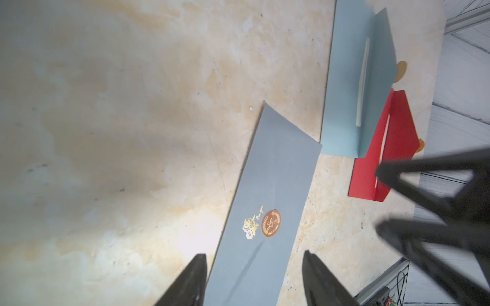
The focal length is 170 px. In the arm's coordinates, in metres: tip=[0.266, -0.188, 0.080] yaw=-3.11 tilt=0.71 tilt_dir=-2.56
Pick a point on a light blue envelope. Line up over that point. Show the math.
Light blue envelope: pixel (363, 62)
Spot straight below the gripper: (205, 215)
Error right in the image ≈ 0.263 m
Error up in the image ≈ 0.175 m
Image right, in the arm's axes = (cos(yaw), sin(yaw)) = (cos(-3.11), sin(-3.11)) = (-1.000, -0.032)
Image up, in the arm's axes = (-sin(yaw), cos(yaw)) = (0.032, -1.000)
Move = error right · image right + error up · image up = 0.263 · (-1.000, -0.032) + 0.175 · (0.032, -1.000) = (-0.257, -0.183) m
Goal = tip + move = (0.266, -0.188) + (-0.257, -0.183) = (0.009, -0.371) m
Distance to move = √((-0.257)² + (-0.183)²) = 0.315 m
Lined up to begin with (within 0.02 m)? 0.315 ≥ 0.02, so no
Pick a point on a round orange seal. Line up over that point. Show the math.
Round orange seal: pixel (271, 221)
Spot straight below the gripper: (205, 215)
Error right in the image ≈ 0.077 m
Error up in the image ≈ -0.025 m
Image right, in the arm's axes = (cos(yaw), sin(yaw)) = (cos(-3.11), sin(-3.11)) = (-1.000, -0.032)
Image up, in the arm's axes = (-sin(yaw), cos(yaw)) = (0.032, -1.000)
Move = error right · image right + error up · image up = 0.077 · (-1.000, -0.032) + (-0.025) · (0.032, -1.000) = (-0.078, 0.023) m
Goal = tip + move = (0.266, -0.188) + (-0.078, 0.023) = (0.188, -0.165) m
Distance to move = √((-0.078)² + 0.023²) = 0.081 m
Lined up to begin with (within 0.02 m)? 0.081 ≥ 0.02, so no
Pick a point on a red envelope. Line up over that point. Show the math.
Red envelope: pixel (366, 188)
Spot straight below the gripper: (205, 215)
Error right in the image ≈ 0.317 m
Error up in the image ≈ -0.027 m, ignoring height (the point only appears above the landing spot because of the viewpoint)
Image right, in the arm's axes = (cos(yaw), sin(yaw)) = (cos(-3.11), sin(-3.11)) = (-1.000, -0.032)
Image up, in the arm's axes = (-sin(yaw), cos(yaw)) = (0.032, -1.000)
Move = error right · image right + error up · image up = 0.317 · (-1.000, -0.032) + (-0.027) · (0.032, -1.000) = (-0.318, 0.017) m
Goal = tip + move = (0.266, -0.188) + (-0.318, 0.017) = (-0.052, -0.171) m
Distance to move = √((-0.318)² + 0.017²) = 0.318 m
Lined up to begin with (within 0.02 m)? 0.318 ≥ 0.02, so no
